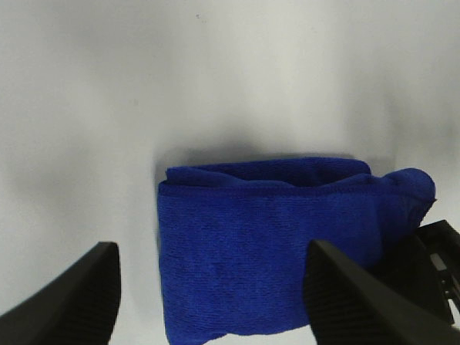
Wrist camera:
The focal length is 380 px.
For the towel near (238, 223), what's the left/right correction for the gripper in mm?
right by 16
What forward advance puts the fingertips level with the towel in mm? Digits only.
86
